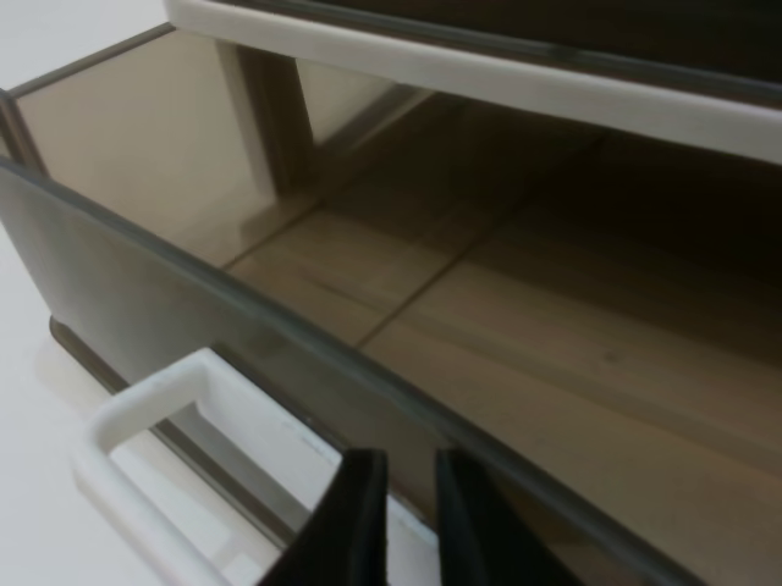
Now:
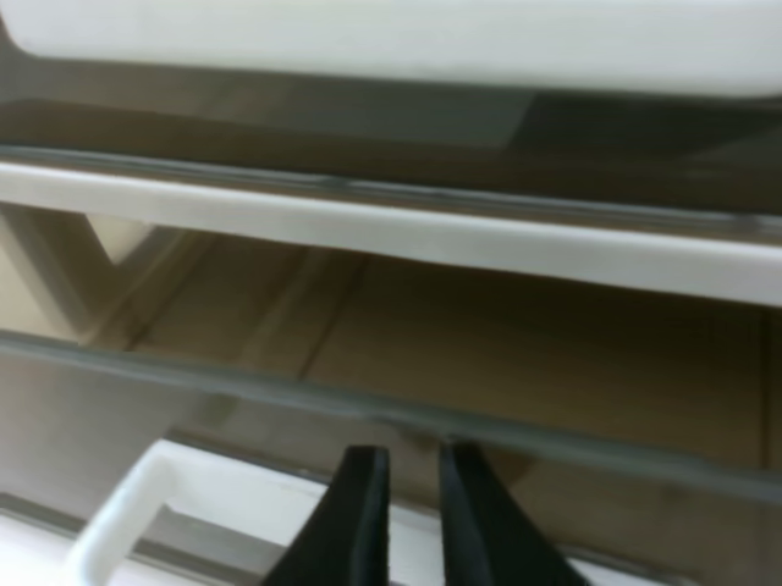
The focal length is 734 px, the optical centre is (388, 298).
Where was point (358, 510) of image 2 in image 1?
on the gripper
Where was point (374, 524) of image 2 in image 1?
on the gripper
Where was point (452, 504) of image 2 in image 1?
on the gripper
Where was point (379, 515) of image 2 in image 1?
on the gripper
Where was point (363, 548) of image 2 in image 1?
on the gripper
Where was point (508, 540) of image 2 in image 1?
on the gripper
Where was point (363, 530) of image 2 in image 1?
on the gripper
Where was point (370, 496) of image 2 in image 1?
on the gripper
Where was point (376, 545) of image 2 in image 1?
on the gripper
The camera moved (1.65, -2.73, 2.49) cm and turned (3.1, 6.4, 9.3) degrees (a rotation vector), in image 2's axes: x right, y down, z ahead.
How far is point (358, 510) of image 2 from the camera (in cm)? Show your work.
Same point in image 1: it moves with the camera, so can't triangulate
Depth ≈ 9.4 cm
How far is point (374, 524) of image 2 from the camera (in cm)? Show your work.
Same point in image 1: it moves with the camera, so can't triangulate
Depth ≈ 10.0 cm
